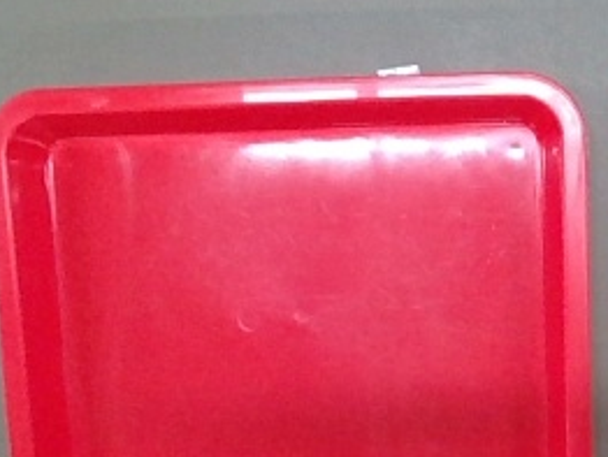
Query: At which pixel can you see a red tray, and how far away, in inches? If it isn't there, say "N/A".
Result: <24, 325>, 21 inches
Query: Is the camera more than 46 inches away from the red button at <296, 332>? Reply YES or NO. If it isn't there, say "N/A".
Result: N/A
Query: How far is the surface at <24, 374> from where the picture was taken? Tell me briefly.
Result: 21 inches.
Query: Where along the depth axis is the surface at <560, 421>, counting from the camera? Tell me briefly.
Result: Roughly 19 inches.
